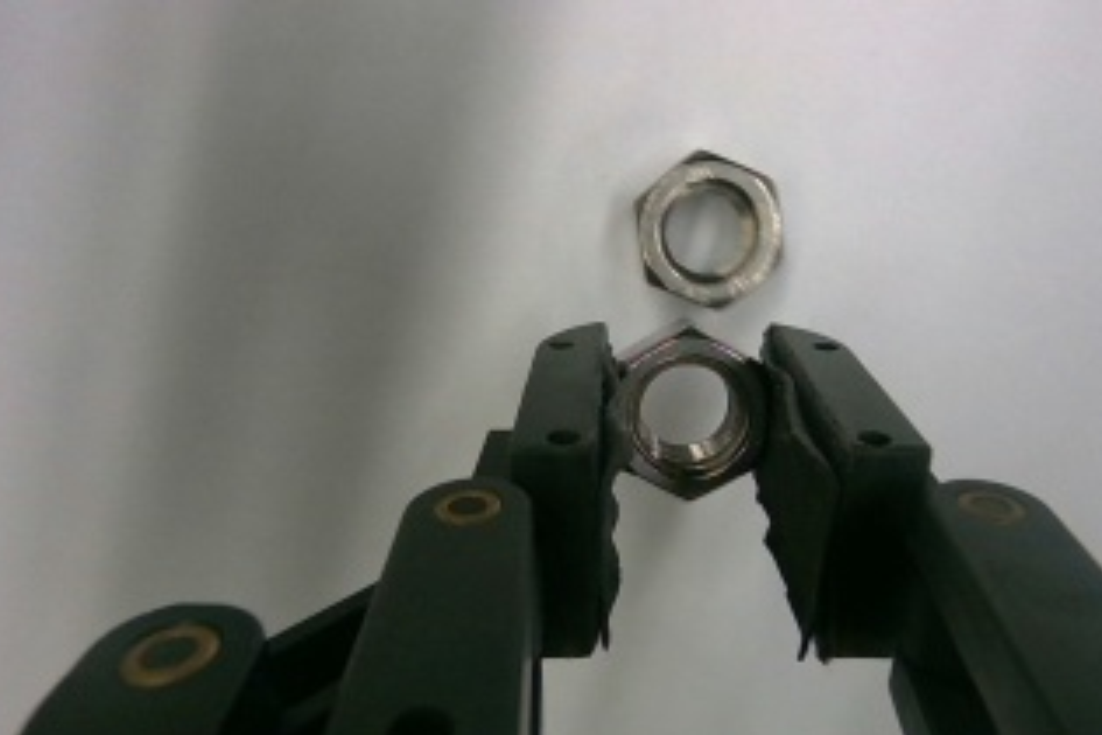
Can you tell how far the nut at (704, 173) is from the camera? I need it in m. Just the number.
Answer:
0.113
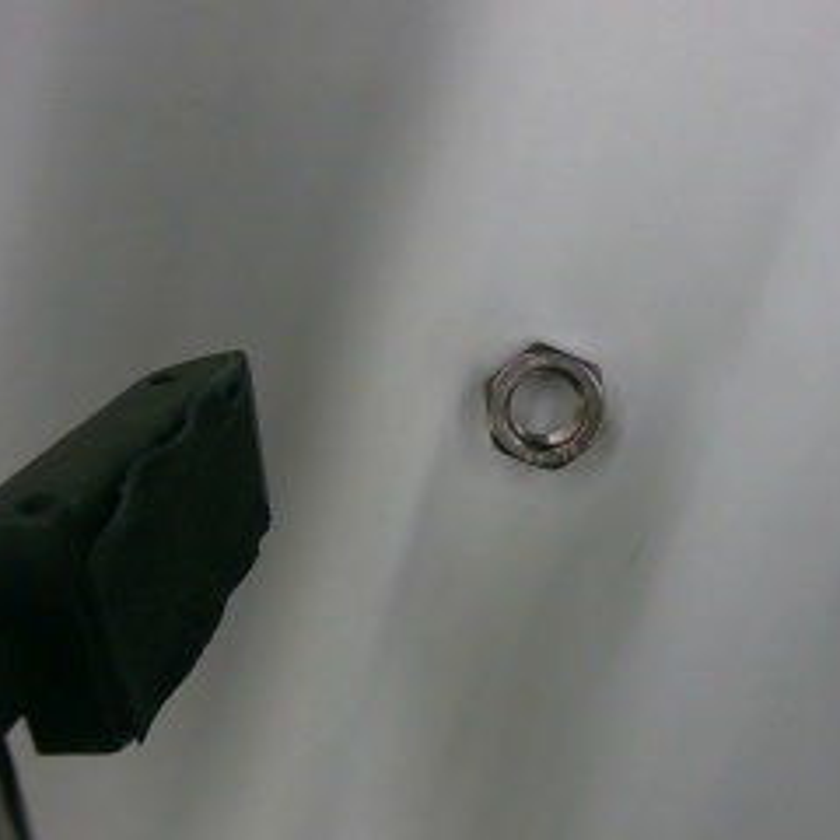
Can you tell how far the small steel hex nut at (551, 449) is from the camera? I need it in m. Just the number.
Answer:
0.138
